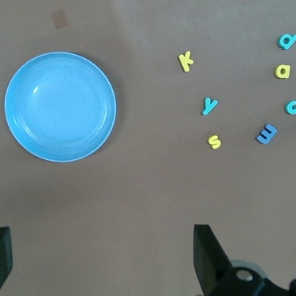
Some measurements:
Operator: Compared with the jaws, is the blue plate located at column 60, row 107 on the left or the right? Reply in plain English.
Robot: The side of the gripper that the blue plate located at column 60, row 107 is on is the left.
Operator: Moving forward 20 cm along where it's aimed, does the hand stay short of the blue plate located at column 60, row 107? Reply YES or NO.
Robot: YES
